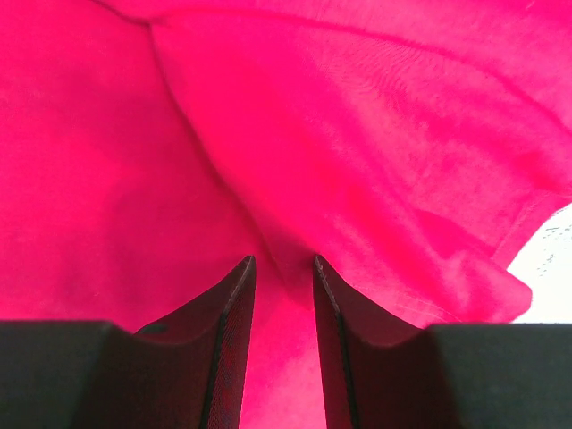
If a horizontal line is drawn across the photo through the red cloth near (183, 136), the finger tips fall below it.
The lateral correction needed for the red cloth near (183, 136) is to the left.
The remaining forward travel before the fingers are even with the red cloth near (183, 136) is 2.6 cm.
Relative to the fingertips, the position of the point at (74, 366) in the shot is lower.
